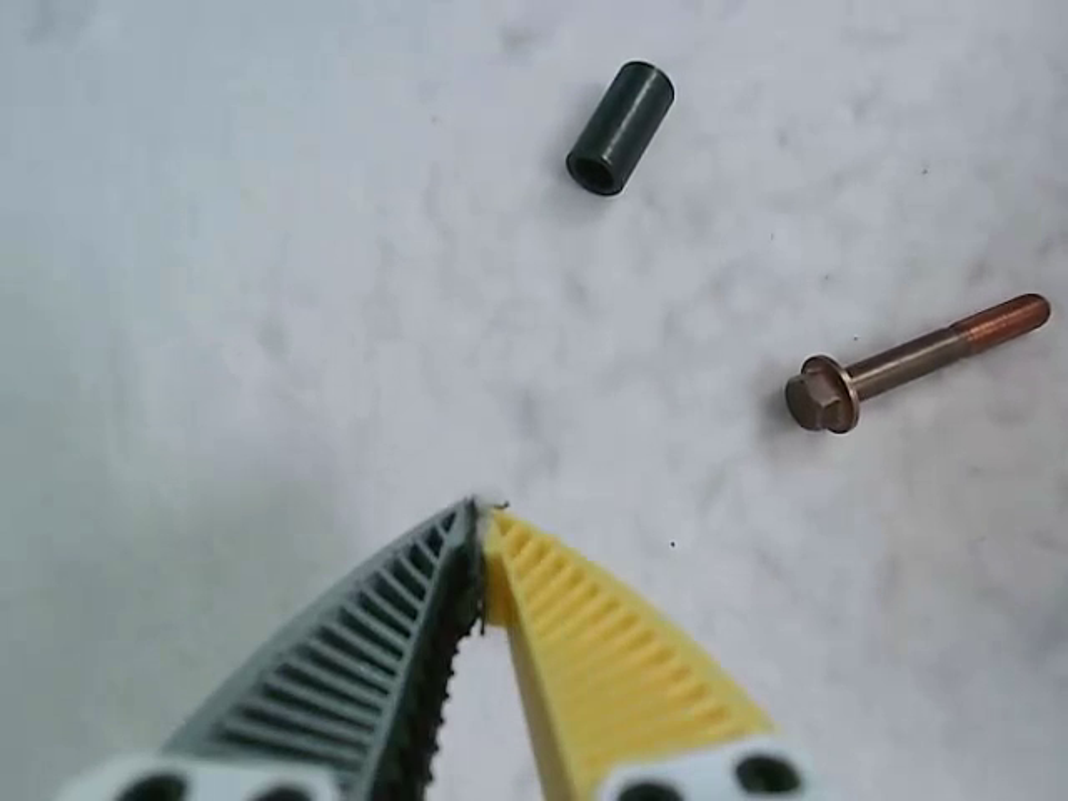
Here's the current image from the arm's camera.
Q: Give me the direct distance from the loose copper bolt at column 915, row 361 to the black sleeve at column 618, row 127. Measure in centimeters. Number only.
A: 9.0
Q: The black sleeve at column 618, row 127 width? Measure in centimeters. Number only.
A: 1.6
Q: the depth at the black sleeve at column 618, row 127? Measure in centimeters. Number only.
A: 18.9
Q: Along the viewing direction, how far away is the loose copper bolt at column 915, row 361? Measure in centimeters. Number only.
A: 17.5
